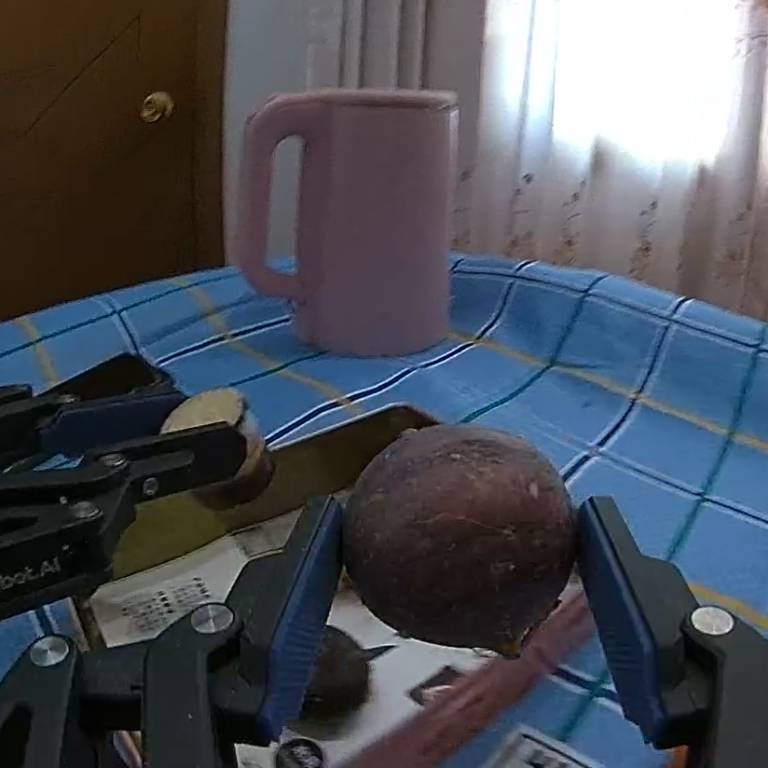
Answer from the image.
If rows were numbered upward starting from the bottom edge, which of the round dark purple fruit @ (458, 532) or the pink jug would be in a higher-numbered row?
the pink jug
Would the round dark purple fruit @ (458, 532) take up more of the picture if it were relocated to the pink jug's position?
no
